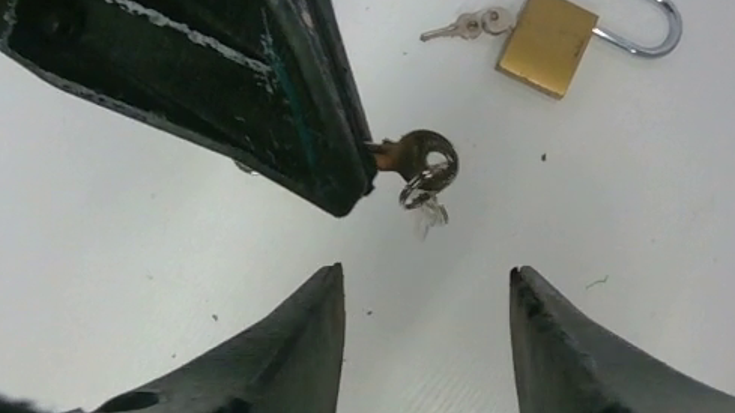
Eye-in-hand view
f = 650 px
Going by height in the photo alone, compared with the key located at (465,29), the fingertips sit lower.
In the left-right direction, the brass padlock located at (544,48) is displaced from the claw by 7.8 centimetres right.
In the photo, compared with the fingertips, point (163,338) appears lower.
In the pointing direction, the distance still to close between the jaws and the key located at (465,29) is 30.3 centimetres.
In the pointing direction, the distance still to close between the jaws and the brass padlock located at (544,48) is 28.0 centimetres.
